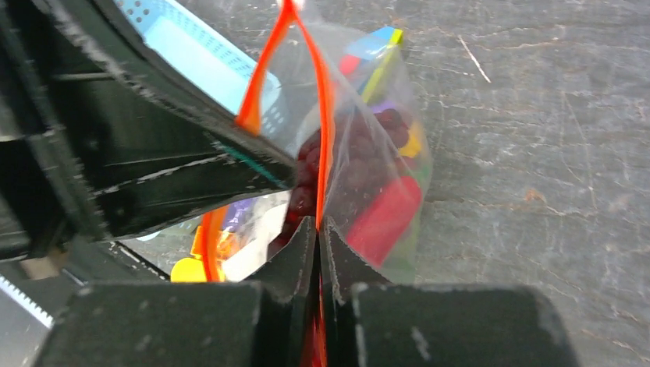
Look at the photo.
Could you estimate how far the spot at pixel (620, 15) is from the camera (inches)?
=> It's roughly 14.5 inches from the lens.
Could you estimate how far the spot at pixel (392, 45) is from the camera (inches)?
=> I'd say 15.4 inches.
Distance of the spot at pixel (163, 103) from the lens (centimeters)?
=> Estimated at 11.4 centimeters.
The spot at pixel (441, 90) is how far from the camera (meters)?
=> It's about 0.387 meters away.
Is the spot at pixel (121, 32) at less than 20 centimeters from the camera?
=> Yes
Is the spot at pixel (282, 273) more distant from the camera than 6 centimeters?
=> Yes
